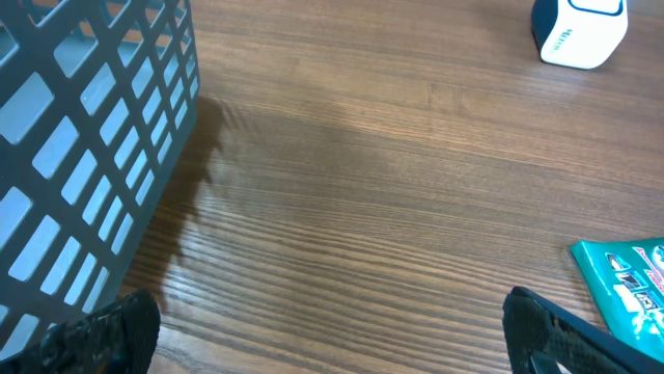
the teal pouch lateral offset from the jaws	right by 24.2 centimetres
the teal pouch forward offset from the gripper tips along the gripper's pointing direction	15.2 centimetres
